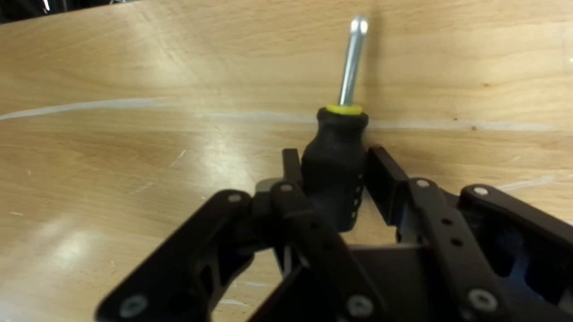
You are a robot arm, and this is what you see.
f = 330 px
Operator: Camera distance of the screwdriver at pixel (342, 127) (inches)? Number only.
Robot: 5.9
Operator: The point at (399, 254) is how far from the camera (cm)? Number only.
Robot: 9.1
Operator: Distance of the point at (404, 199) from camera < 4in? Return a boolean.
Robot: False
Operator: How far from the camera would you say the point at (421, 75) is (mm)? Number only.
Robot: 157
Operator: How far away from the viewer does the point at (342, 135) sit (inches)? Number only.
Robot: 6.0
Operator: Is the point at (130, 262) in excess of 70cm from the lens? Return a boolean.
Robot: False
